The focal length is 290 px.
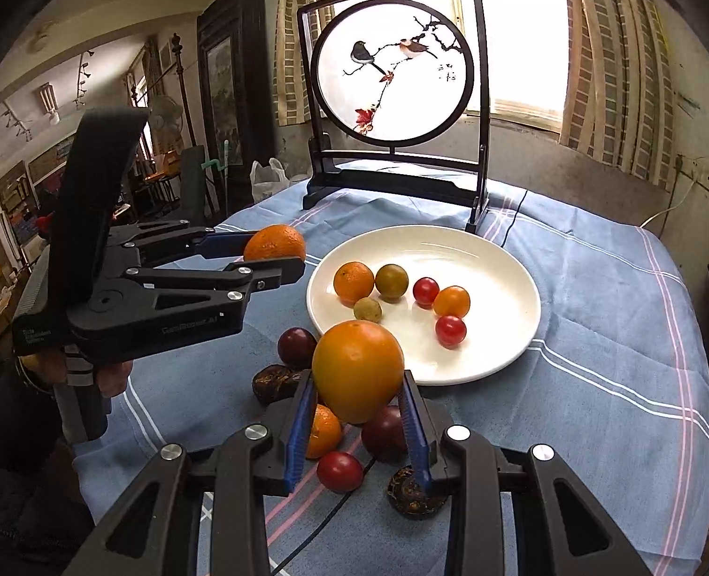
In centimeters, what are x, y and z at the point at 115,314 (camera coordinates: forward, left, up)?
(8.5, 9.4, -0.9)

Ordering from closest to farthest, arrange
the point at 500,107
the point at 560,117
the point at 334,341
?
1. the point at 334,341
2. the point at 560,117
3. the point at 500,107

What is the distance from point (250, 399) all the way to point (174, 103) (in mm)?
2482

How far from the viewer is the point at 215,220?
6.140 ft

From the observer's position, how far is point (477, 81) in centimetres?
34.5

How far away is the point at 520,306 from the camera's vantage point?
0.917ft

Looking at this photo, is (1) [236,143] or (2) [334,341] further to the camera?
(1) [236,143]

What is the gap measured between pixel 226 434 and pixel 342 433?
105mm

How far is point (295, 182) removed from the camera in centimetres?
141.2

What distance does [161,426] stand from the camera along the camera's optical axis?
0.215 m

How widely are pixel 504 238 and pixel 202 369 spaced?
18.60 inches

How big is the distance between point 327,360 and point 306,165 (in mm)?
1617

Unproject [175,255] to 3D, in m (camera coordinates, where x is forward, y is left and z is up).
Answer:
(0.170, 0.122, 0.024)

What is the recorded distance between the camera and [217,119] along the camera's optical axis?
1.507 metres

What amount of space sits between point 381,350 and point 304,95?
1.345 metres

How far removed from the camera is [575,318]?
276 millimetres

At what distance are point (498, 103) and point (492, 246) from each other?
3.027 feet

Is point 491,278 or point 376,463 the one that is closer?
point 376,463

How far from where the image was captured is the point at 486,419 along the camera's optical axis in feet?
0.675

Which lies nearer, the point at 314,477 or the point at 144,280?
the point at 144,280

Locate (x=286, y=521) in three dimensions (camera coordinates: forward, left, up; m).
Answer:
(0.153, 0.050, -0.167)

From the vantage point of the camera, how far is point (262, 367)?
27.5cm

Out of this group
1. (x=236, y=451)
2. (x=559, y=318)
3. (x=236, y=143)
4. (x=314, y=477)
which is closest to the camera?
(x=236, y=451)
